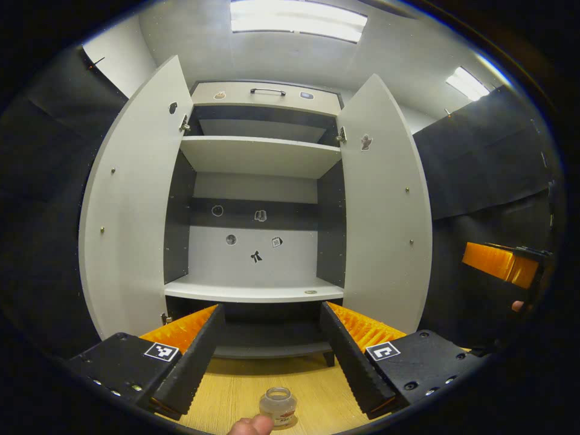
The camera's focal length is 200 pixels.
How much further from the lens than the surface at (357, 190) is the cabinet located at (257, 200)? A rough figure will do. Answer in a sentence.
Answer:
The distance from the camera to the cabinet located at (257, 200) minus the distance to the surface at (357, 190) comes out to 0.25 m.
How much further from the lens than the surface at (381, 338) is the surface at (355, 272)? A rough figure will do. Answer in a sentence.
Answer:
The distance from the camera to the surface at (355, 272) minus the distance to the surface at (381, 338) comes out to 0.33 m.
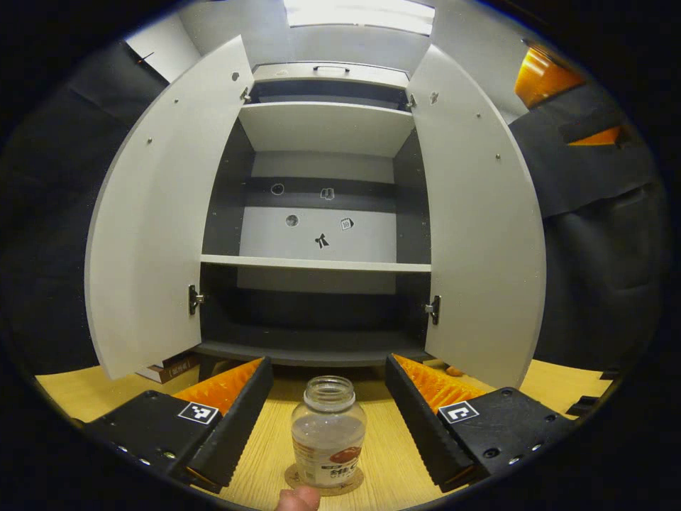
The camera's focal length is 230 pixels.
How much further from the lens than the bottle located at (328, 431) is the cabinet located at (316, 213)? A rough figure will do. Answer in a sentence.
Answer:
The distance from the camera to the cabinet located at (316, 213) minus the distance to the bottle located at (328, 431) comes out to 0.53 m.
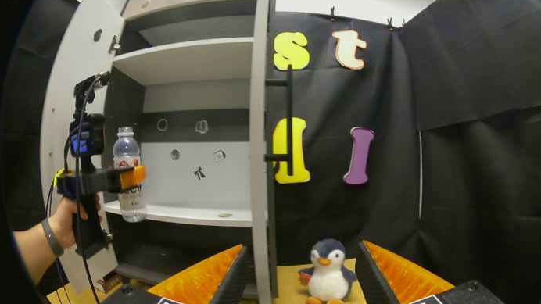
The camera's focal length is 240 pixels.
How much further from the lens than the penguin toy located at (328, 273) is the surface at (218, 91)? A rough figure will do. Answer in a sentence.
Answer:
The distance from the camera to the surface at (218, 91) minus the distance to the penguin toy located at (328, 273) comes out to 0.23 m.
